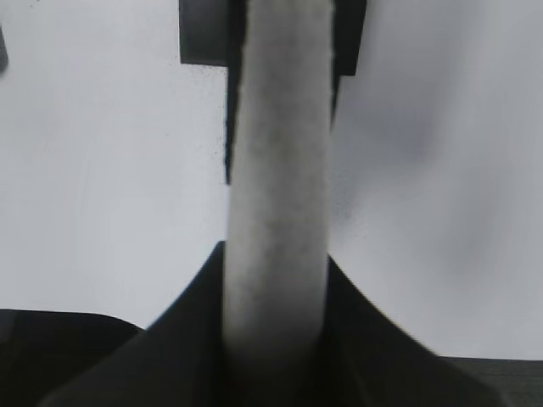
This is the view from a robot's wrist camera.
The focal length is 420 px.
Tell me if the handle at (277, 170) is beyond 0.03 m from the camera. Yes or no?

yes

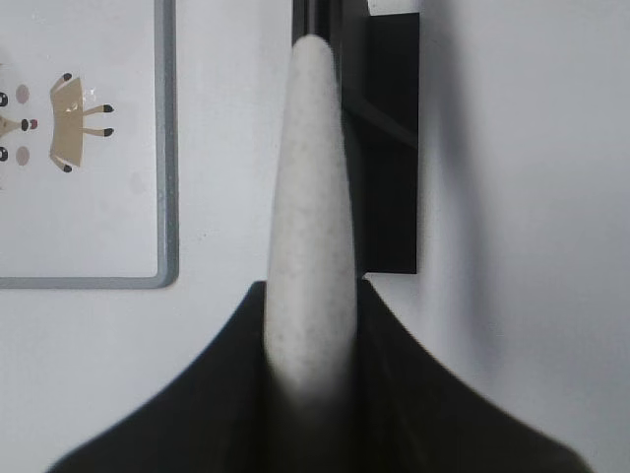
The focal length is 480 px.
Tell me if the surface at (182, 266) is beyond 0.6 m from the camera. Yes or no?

no

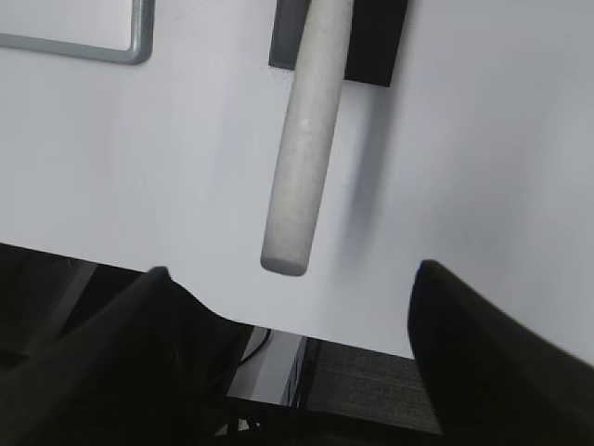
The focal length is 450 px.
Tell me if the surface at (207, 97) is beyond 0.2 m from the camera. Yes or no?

yes

